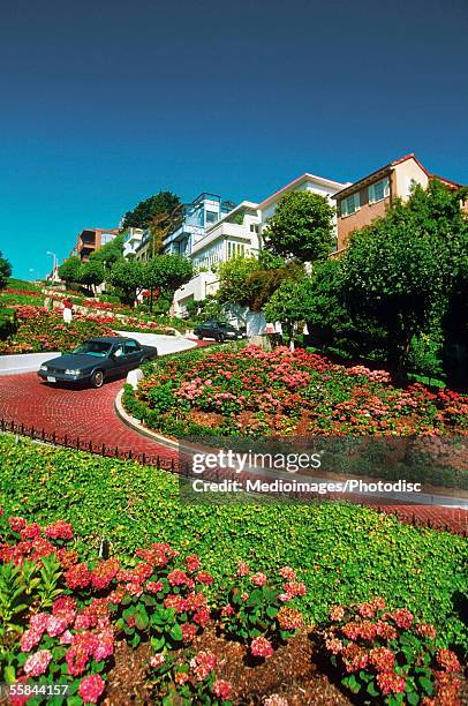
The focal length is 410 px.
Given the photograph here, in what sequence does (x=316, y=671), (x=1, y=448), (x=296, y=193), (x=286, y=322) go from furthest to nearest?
(x=296, y=193) > (x=286, y=322) > (x=1, y=448) > (x=316, y=671)

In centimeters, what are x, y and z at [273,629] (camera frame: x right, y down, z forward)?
(37, 259, 382)

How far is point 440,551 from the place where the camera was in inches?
182

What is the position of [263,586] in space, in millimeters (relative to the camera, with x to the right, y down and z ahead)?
(282, 2241, 3914)

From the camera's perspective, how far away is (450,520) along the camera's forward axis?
6.72 meters

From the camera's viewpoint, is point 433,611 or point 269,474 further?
point 269,474

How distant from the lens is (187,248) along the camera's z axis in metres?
58.2

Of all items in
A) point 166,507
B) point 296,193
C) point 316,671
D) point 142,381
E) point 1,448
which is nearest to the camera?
point 316,671

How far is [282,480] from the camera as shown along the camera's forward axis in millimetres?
7527

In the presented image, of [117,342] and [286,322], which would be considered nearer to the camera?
[117,342]

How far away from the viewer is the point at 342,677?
11.3 feet

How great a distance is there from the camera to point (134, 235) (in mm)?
78875

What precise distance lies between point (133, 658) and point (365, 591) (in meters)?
2.40

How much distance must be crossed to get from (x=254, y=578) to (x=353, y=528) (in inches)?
53.6

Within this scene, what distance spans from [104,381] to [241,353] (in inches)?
209

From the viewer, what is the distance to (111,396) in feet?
43.5

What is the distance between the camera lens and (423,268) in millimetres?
14570

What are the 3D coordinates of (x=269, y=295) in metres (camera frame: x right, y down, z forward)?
(2.53, -4.10, 29.31)

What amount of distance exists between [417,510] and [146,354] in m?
12.3

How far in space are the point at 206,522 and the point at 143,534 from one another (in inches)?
28.9

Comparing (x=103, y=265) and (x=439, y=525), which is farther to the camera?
(x=103, y=265)

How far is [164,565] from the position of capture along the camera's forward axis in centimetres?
403

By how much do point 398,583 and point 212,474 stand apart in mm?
3249
